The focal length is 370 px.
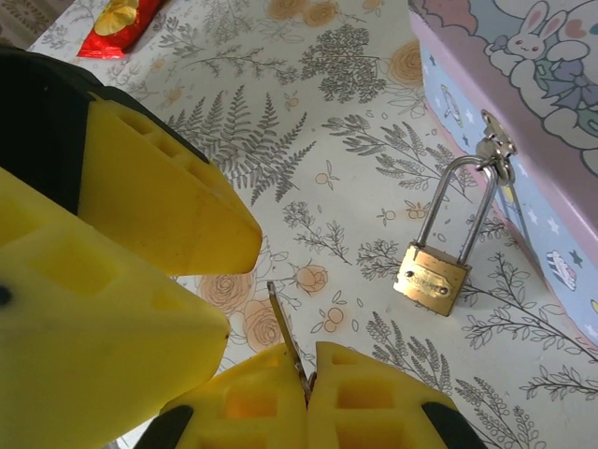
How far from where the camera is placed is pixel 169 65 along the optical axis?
35.2cm

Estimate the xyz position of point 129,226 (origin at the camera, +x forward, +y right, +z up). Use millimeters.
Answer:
(112, -53, -1)

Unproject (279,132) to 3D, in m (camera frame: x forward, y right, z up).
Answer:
(0.265, -0.016, 0.067)

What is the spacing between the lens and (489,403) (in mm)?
158

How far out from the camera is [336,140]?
0.799ft

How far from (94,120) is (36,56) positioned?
2.5cm

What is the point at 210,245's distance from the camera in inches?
4.44

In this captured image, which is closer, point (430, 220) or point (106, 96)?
point (106, 96)

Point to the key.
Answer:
[282,327]

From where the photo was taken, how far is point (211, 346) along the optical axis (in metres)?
0.07

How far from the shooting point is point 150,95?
343mm

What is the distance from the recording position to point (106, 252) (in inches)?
2.30

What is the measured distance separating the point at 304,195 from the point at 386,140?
6.2 cm

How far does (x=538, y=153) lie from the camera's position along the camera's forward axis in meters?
0.12

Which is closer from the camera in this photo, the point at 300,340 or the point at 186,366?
the point at 186,366

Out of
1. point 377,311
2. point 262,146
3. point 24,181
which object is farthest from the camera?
point 262,146

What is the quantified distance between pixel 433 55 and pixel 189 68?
0.808ft

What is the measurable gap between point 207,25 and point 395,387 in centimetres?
38.0
